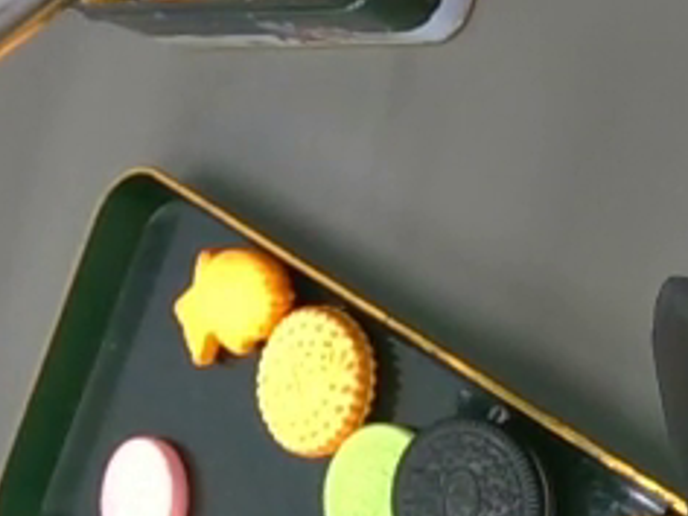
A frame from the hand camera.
Where the tray located at column 118, row 377 is the reference, is the orange fish cookie located at column 240, row 295 right or left of it in the photo? Answer in JSON.

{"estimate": "right"}

With respect to the picture, does the orange fish cookie located at column 240, row 295 head down or up to reach the tray located at column 118, row 377? Answer in JSON.

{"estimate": "down"}

Would you say the orange fish cookie located at column 240, row 295 is narrower than 70 mm? Answer in JSON.

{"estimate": true}

